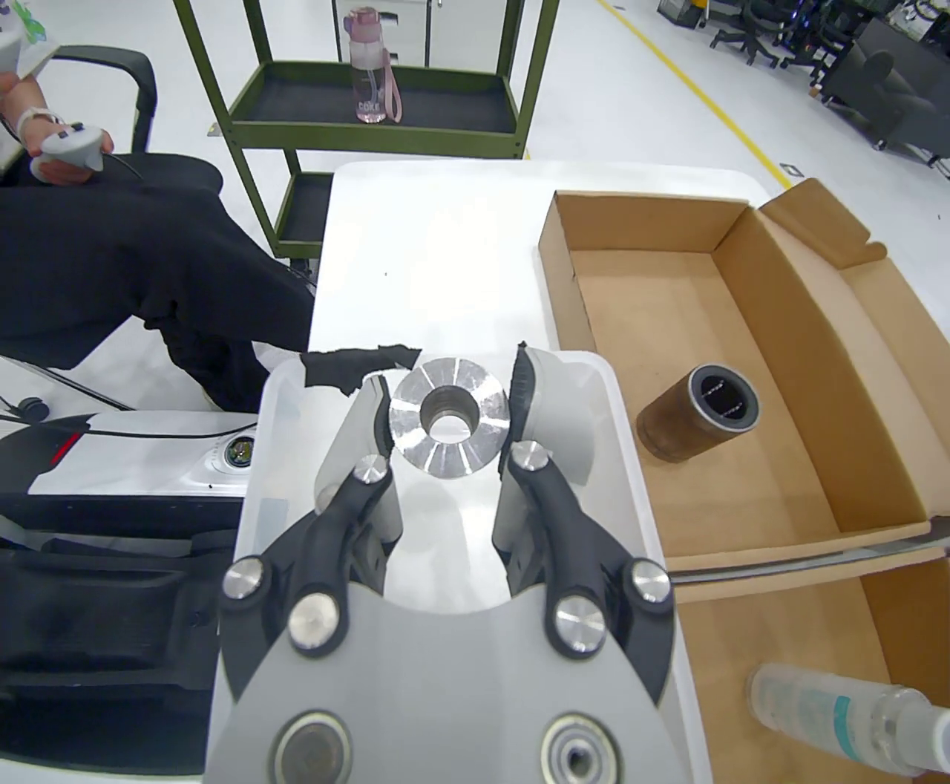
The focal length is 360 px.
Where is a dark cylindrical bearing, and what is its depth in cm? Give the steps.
Location: (696, 421)
Edges: (680, 379), (712, 447)
Apparent span = sqrt((712 - 680)^2 + (447 - 379)^2) = 75 px
Physical span ≈ 5.1 cm
Depth = focal length * physical span / apparent span = 360 * 5.1 / 75 = 24.5 cm
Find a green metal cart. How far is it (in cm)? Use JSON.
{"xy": [376, 139], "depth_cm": 75.1}
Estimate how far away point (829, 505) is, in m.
0.26
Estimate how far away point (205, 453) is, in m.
0.48
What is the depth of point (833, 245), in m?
0.38
